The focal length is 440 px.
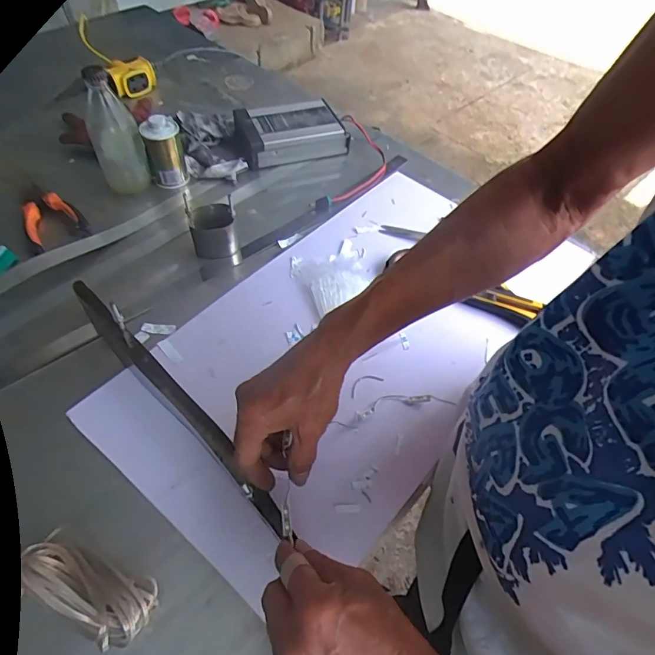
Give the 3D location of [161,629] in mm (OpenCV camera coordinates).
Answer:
(-140, 254, 371)

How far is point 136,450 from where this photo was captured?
451mm

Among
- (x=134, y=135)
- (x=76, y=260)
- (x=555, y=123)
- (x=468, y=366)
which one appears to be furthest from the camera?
(x=555, y=123)

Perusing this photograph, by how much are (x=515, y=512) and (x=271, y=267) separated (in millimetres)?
439

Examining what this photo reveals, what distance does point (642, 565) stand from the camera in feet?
0.694

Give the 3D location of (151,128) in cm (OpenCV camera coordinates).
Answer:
(-26.6, -30.0, 66.8)

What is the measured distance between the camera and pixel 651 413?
20.8 centimetres

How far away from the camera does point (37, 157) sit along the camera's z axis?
2.469ft

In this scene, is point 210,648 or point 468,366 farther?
point 468,366

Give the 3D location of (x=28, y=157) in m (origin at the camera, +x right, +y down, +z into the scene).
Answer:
(-0.504, -0.287, 0.746)

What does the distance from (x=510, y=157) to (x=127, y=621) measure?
2.456 meters

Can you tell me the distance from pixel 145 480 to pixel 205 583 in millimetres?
114

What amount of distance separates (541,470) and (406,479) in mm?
209

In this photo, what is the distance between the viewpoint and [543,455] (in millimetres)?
261

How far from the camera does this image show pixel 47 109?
0.830 metres

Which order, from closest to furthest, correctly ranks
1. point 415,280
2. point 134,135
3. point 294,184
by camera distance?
point 415,280 < point 134,135 < point 294,184

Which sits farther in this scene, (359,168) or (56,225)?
(359,168)

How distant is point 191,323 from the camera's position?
55.0cm

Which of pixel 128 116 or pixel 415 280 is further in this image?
pixel 128 116

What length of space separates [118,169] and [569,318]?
68.7cm

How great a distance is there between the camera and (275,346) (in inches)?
21.22

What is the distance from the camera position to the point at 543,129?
2.389 metres

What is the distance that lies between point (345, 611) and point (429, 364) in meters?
0.317
